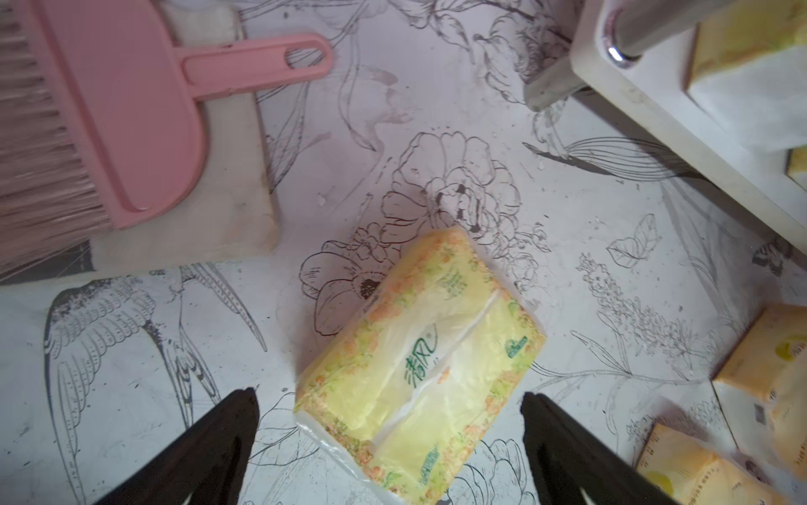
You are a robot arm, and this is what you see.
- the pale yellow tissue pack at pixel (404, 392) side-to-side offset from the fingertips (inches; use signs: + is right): 0.3
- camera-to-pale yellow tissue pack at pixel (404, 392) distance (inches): 5.8
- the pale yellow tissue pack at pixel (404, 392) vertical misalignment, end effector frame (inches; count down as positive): 1.6
